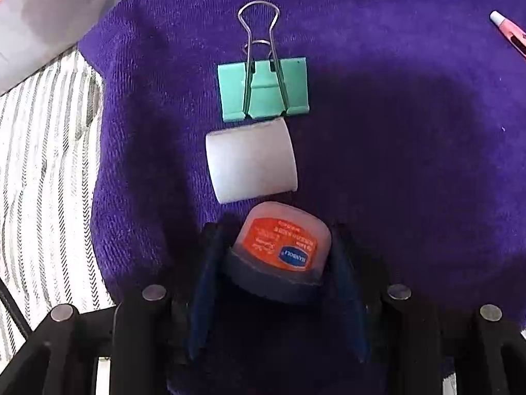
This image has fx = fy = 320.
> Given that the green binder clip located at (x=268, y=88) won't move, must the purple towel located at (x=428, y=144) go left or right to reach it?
left
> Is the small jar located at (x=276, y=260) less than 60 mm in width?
yep
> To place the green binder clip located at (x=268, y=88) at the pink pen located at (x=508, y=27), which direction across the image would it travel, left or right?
right
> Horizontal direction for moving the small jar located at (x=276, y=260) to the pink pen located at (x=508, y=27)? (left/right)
right
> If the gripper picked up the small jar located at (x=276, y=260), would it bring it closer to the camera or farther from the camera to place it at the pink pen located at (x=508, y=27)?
farther
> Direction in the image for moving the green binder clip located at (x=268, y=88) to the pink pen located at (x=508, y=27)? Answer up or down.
up
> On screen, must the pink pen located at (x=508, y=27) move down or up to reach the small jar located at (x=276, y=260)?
down
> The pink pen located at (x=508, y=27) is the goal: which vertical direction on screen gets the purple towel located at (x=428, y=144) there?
up
